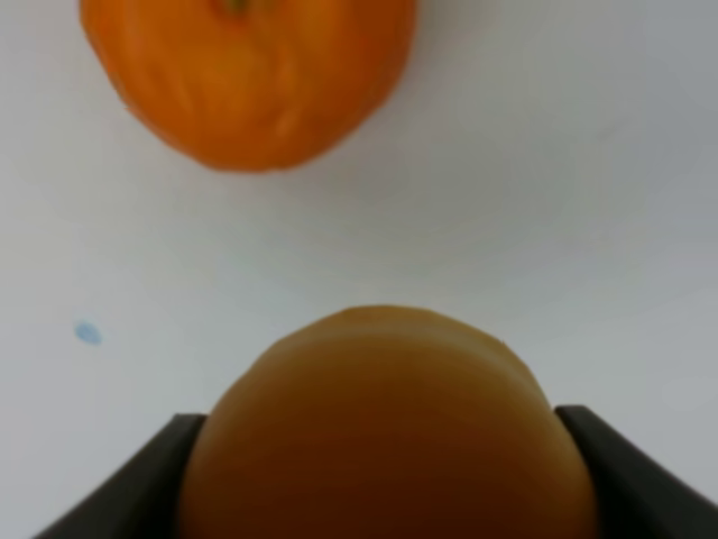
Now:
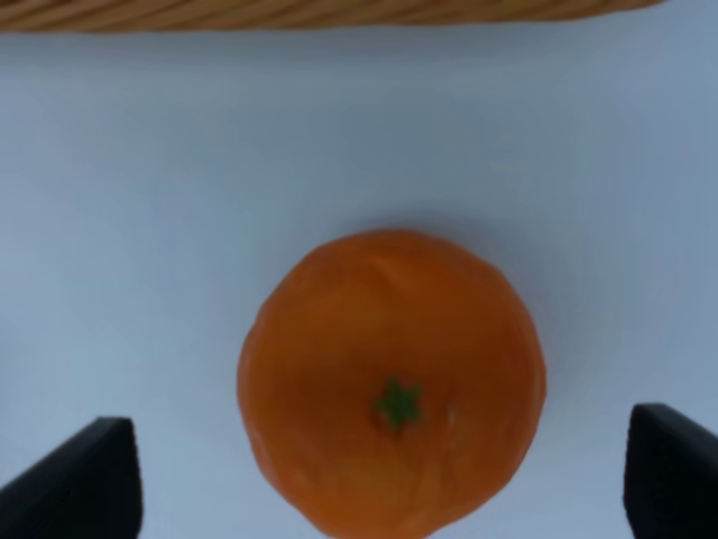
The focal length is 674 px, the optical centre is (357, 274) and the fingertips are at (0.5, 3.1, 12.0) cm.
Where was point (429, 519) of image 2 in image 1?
[302, 121]
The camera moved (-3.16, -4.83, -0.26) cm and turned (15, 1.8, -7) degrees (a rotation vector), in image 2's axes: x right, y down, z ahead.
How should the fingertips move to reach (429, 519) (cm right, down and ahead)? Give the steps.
Same point in image 1: (302, 121)
Lens distortion: small
Without the rotation = (302, 121) rotated by (-15, -1.8, 7) degrees = (290, 293)
Parallax in y = 293 − 519 = -226 px
Pixels from centre = 293 − 274 = 19 px
Depth = (focal length × move down − pixels from centre × move ahead) ÷ parallax = (674 × (-4.83) − 19 × (-0.26)) ÷ (-226) = (-3255.42 − (-4.94)) ÷ (-226) = -3250.48 ÷ (-226) = 14.4 cm
Right of the camera = (x − centre x) × depth ÷ focal length = (429 − 357) × 14.4 ÷ 674 = 1.5 cm
Down from the camera = (y − centre y) × depth ÷ focal length = (519 − 274) × 14.4 ÷ 674 = 5.2 cm
Offset = (right, down, depth) − fingertips = (1.5, 5.2, 14.4) − (0.5, 3.1, 12.0) = (1.0, 2.1, 2.4) cm
Between the fingers? no
